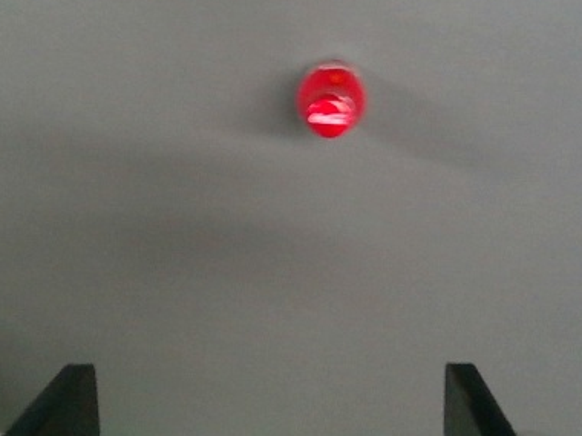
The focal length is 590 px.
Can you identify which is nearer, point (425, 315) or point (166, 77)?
point (166, 77)

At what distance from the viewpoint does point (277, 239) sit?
1.939 ft

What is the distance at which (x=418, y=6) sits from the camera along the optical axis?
0.510 meters

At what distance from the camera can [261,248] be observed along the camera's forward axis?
59.5cm

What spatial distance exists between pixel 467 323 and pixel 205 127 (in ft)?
1.083

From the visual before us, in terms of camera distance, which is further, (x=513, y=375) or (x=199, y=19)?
(x=513, y=375)

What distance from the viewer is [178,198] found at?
1.911 feet

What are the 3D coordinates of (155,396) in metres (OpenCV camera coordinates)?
(-0.148, 0.194, 0.660)

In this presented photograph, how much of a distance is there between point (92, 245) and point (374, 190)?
0.948ft

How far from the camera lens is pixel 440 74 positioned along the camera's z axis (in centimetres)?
52.9

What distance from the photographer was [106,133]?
1.854ft

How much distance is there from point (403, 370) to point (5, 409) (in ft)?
1.454

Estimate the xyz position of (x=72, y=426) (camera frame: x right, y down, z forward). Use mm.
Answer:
(-47, 45, 131)

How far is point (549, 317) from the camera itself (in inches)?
23.75

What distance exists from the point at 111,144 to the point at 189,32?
133mm

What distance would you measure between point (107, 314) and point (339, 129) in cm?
37.4

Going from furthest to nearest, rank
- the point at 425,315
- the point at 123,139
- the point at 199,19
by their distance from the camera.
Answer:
the point at 425,315, the point at 123,139, the point at 199,19

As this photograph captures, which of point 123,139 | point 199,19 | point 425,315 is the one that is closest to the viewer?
point 199,19

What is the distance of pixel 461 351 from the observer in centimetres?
62.1

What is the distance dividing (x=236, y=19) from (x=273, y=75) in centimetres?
6.1

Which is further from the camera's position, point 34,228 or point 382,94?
point 34,228

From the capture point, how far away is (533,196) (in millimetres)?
562

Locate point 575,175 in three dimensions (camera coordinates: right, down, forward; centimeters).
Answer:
(27.0, -4.1, 55.2)
